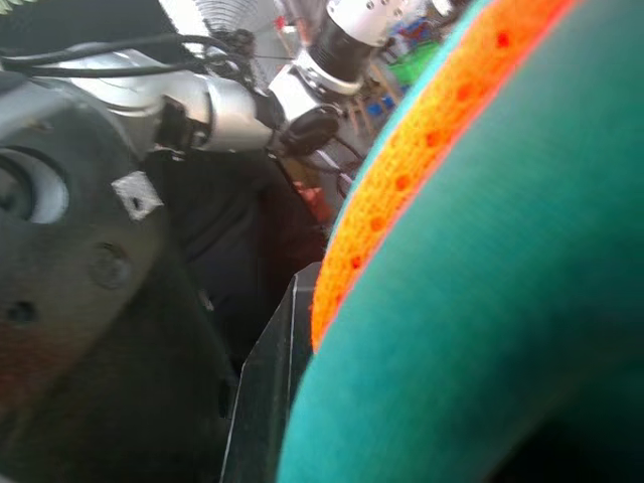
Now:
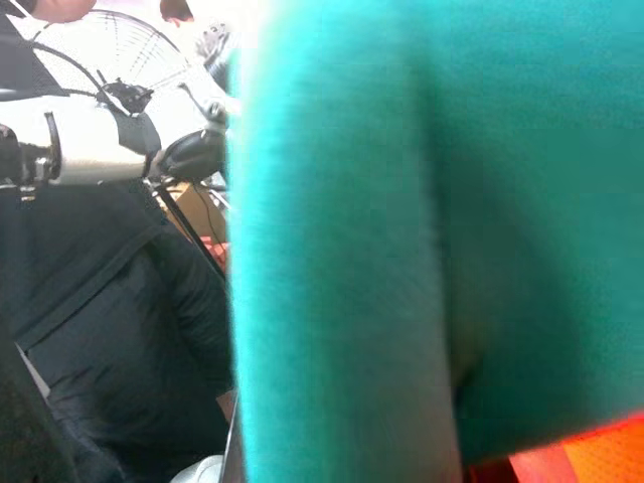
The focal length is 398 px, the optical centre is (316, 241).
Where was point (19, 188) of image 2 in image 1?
[173, 151]
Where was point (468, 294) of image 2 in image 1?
out of view
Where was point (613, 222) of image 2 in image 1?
out of view
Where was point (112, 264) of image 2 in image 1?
[230, 210]
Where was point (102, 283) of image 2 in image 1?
[222, 227]
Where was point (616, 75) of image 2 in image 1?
out of view
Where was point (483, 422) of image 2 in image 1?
out of view
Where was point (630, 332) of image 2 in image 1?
out of view
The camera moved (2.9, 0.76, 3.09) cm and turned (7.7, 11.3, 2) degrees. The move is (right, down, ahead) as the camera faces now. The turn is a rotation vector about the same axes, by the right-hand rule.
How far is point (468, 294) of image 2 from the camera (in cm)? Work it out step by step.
Same point in image 1: out of view, so can't triangulate
Depth by eye ≈ 5.4 cm
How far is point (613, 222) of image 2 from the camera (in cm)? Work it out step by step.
Same point in image 1: out of view, so can't triangulate
Depth by eye ≈ 4.8 cm
